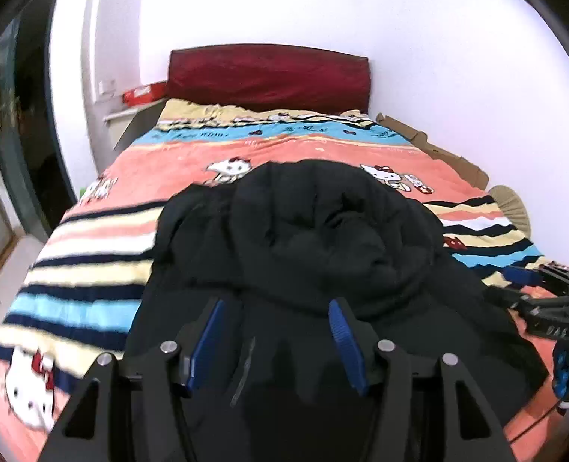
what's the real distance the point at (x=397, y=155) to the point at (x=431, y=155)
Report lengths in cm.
24.3 cm.
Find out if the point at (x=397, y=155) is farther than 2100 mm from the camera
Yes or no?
No.
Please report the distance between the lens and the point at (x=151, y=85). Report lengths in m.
1.069 m.
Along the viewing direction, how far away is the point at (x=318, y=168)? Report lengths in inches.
11.7 in.
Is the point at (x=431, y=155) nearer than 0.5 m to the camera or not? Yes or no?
No.
